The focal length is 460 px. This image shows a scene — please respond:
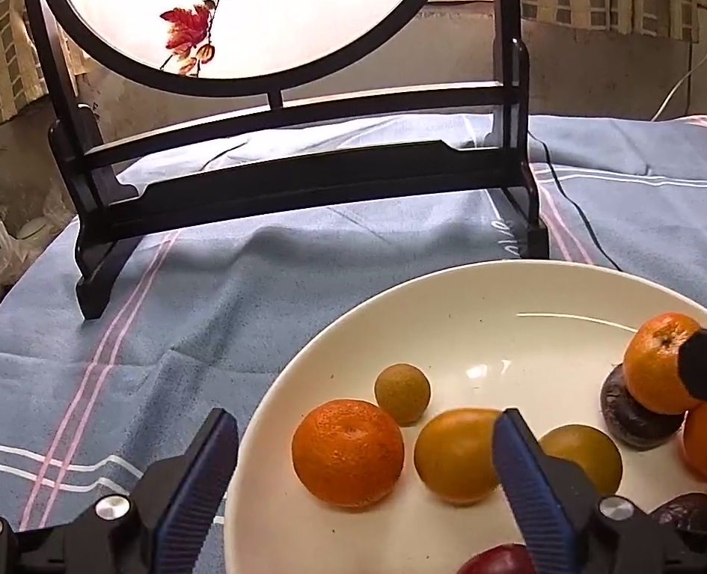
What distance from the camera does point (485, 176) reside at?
335 mm

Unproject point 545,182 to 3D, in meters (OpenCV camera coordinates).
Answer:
(0.177, -0.098, 0.392)

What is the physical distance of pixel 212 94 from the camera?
0.29 meters

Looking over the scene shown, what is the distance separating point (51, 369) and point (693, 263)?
1.549ft

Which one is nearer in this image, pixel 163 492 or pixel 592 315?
pixel 163 492

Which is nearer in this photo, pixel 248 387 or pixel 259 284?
pixel 248 387

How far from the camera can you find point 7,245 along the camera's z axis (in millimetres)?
836

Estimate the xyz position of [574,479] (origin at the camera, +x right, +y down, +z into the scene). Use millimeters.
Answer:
(45, 39, 81)

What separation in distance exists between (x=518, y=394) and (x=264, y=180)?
238 mm

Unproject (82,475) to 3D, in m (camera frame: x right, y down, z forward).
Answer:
(-0.145, 0.099, 0.199)

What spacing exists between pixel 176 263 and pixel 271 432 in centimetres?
21.0

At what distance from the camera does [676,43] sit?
29.84 inches

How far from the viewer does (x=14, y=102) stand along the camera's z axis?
2.410 ft

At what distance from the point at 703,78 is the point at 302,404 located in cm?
118.7

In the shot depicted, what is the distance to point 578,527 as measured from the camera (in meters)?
0.07

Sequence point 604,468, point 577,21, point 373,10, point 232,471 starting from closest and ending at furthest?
point 232,471 → point 604,468 → point 373,10 → point 577,21

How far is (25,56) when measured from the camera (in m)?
0.70

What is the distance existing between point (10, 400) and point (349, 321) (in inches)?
9.43

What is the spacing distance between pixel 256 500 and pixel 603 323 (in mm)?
193

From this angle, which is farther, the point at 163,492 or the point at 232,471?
the point at 232,471

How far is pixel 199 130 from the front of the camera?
1.023ft

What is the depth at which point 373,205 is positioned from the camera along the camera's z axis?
0.39 m

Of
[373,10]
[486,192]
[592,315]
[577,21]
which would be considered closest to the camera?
[592,315]
